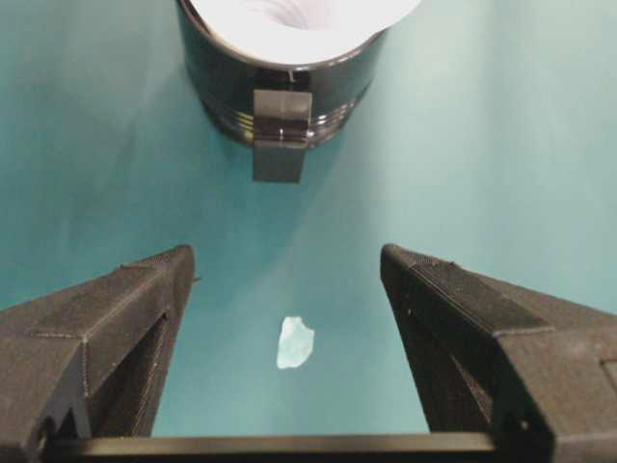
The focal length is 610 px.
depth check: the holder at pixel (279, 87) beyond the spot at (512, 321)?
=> yes
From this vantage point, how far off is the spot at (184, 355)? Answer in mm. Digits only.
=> 205
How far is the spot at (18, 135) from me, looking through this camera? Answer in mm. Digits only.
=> 225
